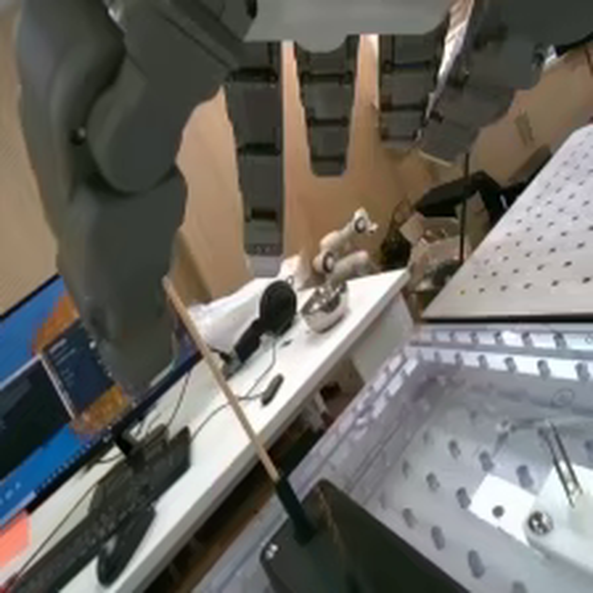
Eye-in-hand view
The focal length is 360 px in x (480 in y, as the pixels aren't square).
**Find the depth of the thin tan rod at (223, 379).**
25.0 centimetres.

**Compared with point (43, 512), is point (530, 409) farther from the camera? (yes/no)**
No.

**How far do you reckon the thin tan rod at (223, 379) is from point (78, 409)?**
79.0 centimetres.

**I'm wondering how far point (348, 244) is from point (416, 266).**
90.7 centimetres.

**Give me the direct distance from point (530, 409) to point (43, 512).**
132.7 centimetres.

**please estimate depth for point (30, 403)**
83.8 centimetres.

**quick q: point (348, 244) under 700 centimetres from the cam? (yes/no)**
Yes.

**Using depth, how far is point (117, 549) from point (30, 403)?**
45.7 centimetres.

